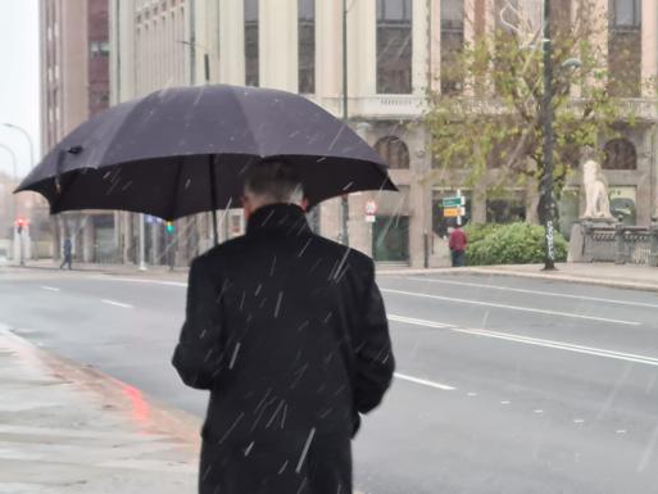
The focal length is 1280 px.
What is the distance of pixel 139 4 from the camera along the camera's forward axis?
77.5 meters

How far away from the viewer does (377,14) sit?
62.7m

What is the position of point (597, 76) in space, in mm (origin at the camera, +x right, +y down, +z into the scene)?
(9998, -6362, 47717)

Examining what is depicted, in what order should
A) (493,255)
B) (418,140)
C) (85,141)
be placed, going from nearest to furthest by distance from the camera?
1. (85,141)
2. (493,255)
3. (418,140)

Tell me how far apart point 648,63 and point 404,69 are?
12575mm

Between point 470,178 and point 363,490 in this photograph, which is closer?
point 363,490

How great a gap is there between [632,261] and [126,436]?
3135cm

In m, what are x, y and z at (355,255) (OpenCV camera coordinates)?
(0.10, 0.03, 4.54)

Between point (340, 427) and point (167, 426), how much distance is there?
6058mm

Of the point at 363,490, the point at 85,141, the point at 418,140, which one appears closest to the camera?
the point at 85,141

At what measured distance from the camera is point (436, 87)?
61.6m

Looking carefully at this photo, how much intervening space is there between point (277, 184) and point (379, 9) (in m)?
59.4

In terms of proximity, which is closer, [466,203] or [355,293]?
[355,293]

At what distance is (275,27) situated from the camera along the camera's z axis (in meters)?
61.8

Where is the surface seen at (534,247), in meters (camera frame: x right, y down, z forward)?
(7.07, 0.00, 44.08)

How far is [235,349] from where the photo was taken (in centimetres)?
438

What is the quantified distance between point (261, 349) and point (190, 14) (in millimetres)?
60676

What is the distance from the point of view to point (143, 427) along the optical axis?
10.1 m

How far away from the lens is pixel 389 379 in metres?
4.60

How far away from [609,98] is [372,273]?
45349 mm

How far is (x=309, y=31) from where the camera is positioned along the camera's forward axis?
6269cm

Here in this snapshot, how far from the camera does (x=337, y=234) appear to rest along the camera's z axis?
57.3m
